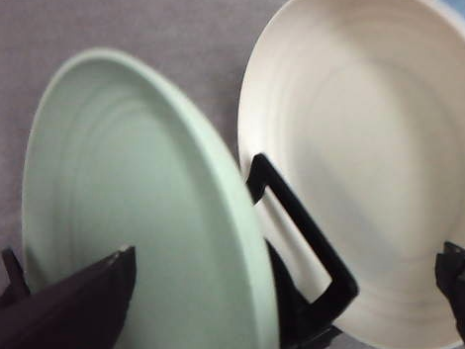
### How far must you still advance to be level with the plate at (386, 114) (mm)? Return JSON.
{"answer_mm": 138}

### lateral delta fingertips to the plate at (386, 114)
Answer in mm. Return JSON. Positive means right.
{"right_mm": 56}

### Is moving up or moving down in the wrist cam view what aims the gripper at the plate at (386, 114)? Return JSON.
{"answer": "up"}

